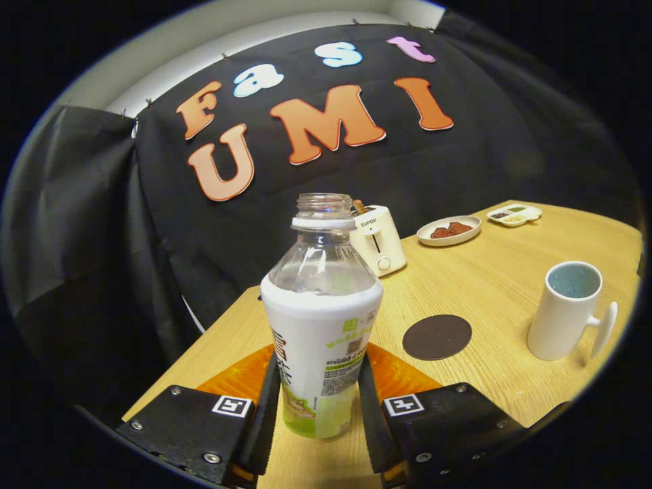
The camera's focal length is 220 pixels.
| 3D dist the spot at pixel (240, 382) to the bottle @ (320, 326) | 2 inches |
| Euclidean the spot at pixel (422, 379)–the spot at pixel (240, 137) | 34 inches |
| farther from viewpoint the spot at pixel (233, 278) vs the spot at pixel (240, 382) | The spot at pixel (233, 278) |
